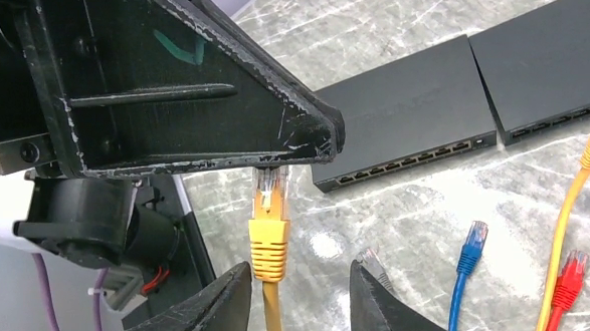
If someone meant to list the black network switch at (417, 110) and the red plug from left to right but mistakenly went right to left, which would they name first, the black network switch or the red plug?

The red plug

To grab the black network switch from the side while staying clear of the red plug, approach from its left or right side, camera's view?

Left

